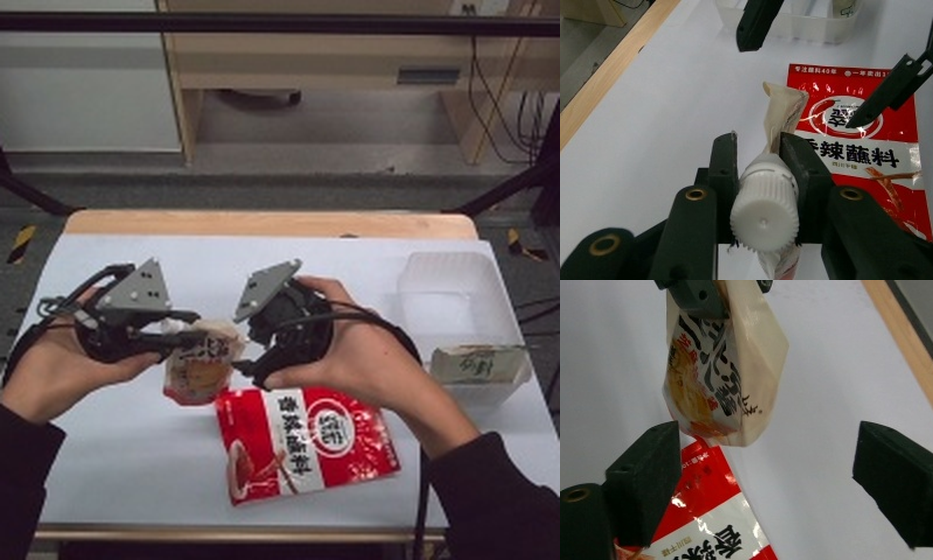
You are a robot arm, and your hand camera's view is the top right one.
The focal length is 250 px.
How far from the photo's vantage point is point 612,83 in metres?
0.452

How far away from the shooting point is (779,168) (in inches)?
3.47

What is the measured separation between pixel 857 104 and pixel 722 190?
0.298 meters

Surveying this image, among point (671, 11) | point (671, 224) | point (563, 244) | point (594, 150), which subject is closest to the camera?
point (671, 224)

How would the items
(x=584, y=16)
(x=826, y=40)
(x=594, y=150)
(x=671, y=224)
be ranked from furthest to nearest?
(x=584, y=16), (x=826, y=40), (x=594, y=150), (x=671, y=224)

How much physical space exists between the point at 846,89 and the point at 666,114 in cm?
25.4

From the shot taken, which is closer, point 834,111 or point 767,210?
point 767,210

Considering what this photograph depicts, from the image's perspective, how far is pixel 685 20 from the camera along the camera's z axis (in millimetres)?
477

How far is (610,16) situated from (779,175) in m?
1.817

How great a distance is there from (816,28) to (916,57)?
0.139 metres

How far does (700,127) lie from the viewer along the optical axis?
13.88 inches

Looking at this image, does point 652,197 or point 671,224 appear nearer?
point 671,224

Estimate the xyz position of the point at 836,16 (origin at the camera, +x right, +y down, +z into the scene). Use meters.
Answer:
(0.133, -0.186, 0.385)

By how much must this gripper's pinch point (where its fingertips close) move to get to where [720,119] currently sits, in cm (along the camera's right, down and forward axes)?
(-4.0, -3.6, 24.0)

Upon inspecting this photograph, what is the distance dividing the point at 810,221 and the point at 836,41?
370 mm

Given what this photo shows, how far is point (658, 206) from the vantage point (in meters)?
0.306

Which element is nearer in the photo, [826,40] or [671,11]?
[826,40]

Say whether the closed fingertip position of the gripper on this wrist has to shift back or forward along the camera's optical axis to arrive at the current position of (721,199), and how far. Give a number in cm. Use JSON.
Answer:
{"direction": "back", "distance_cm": 3.4}

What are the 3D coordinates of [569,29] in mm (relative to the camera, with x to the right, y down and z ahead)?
(-1187, -741, 1619)

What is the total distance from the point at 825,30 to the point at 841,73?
0.253 feet

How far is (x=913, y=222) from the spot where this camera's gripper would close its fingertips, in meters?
0.219

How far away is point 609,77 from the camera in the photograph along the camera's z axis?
461mm

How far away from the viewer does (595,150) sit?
1.181 feet

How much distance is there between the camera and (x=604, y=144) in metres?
0.363

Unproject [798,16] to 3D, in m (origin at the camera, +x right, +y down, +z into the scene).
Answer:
(0.074, -0.179, 0.368)

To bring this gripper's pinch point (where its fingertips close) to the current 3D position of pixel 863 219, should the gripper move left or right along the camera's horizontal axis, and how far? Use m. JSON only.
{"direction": "right", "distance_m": 0.026}

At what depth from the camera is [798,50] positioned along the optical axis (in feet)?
1.295
